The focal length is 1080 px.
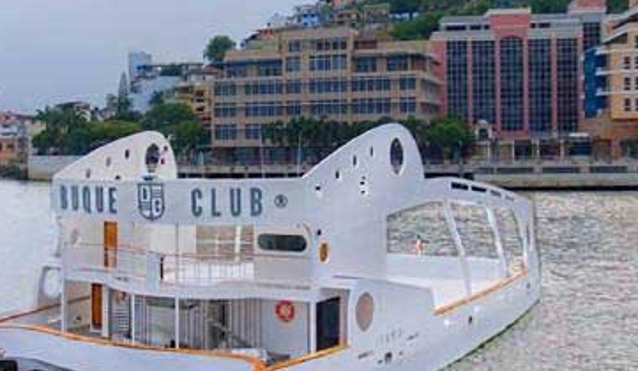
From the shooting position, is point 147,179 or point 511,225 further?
point 511,225

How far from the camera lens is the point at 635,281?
30.4m

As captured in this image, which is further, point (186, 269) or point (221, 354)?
point (186, 269)

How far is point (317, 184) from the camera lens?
15108mm

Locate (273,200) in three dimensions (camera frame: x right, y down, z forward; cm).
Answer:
(-64, 21, 1493)

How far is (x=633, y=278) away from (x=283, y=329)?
699 inches

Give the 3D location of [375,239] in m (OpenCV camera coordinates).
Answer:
(0.85, 0.82, 16.55)

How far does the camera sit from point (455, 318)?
1936cm

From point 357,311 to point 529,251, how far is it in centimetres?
1103

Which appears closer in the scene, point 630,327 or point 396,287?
point 396,287

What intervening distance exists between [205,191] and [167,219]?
757 mm

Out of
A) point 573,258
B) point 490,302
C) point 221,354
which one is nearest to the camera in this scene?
point 221,354

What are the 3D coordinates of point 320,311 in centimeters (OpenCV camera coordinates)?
(2, 184, 1578)

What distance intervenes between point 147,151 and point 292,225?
5005mm

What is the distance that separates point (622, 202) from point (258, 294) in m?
54.6

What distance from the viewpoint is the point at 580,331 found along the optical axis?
75.9 ft

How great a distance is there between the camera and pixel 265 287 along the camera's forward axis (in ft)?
50.2

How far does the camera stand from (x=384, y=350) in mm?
16225

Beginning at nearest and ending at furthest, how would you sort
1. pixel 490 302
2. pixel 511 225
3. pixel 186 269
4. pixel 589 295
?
pixel 186 269, pixel 490 302, pixel 589 295, pixel 511 225

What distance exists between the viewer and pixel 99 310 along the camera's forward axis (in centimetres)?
1731

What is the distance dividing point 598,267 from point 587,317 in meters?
8.96

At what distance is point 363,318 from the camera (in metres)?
15.6

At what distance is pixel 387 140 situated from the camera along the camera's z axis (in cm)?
1687
